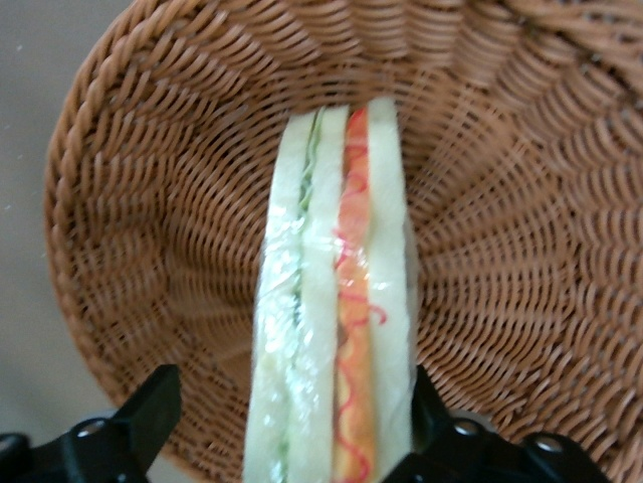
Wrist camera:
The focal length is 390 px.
Is the wedge seen at <338, 332> sitting left or right of the fingertips? Answer in a sentence.
Measured against the claw, the wedge seen at <338, 332> lies right.
What depth does the camera see the wedge seen at <338, 332> at, in inches? Answer in a sentence.
The scene depth at the wedge seen at <338, 332> is 5 in.
